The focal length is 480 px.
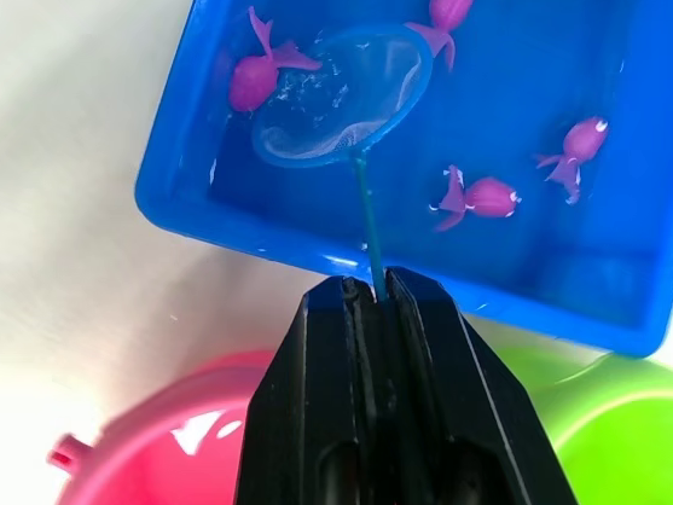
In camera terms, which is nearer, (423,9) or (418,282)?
(418,282)

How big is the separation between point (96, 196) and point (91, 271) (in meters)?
0.032

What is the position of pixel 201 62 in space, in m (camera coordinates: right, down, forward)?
(-0.043, -0.060, 0.147)

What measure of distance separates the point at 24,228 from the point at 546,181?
232 mm

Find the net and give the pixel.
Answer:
(340, 94)

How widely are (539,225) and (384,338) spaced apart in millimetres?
167

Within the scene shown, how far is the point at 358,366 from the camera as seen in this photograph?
68mm

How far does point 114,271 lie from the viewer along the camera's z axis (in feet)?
0.660

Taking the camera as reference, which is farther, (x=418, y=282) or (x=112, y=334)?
(x=112, y=334)

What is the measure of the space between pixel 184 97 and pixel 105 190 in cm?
7.8

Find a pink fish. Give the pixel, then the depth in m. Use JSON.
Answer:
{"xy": [256, 71], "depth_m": 0.186}

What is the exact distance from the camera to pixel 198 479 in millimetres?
208

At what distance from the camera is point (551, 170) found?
0.709 feet

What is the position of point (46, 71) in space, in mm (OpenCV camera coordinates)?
(-125, -78, 200)

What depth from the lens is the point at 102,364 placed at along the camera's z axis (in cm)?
20.2

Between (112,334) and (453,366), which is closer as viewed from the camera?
(453,366)

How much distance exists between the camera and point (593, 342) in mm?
165

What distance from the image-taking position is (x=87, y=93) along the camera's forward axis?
201 mm

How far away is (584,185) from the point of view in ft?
0.704
